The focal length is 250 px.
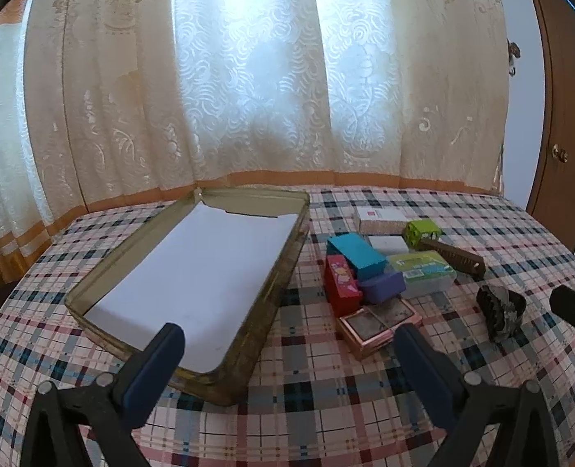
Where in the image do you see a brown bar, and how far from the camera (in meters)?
(454, 258), 0.271 meters

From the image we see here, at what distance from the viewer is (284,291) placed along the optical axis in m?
0.252

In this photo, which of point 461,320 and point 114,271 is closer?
point 461,320

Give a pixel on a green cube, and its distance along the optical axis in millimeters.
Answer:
[421,232], 303 millimeters

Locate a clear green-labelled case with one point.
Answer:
(425, 273)

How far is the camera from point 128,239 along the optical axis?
272 mm

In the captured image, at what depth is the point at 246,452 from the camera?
0.387ft

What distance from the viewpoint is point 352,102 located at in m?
0.418

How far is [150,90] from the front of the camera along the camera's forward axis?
14.12 inches

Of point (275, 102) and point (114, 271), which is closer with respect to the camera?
point (114, 271)

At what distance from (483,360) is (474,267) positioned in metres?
0.137

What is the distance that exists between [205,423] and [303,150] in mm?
454

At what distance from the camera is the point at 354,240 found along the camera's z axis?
0.286 meters

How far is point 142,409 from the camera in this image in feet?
0.187

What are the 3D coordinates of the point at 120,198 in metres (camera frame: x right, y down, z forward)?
(-0.382, -0.087, 0.483)

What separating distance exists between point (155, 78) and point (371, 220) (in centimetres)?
44.4

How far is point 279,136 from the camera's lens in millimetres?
457

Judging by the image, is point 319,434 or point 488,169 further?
point 488,169

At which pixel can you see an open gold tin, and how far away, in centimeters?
(279,277), 22.9 centimeters

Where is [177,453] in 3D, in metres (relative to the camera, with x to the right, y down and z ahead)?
(-0.078, 0.150, 0.111)

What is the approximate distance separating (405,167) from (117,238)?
1.934 feet
